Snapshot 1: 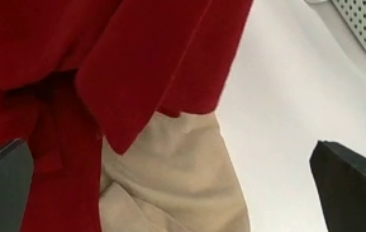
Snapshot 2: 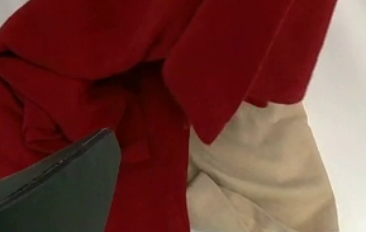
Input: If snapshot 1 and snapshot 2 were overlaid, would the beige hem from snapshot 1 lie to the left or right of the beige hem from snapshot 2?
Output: left
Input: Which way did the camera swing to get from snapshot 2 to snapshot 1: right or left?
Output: right
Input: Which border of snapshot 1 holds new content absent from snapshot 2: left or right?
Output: right
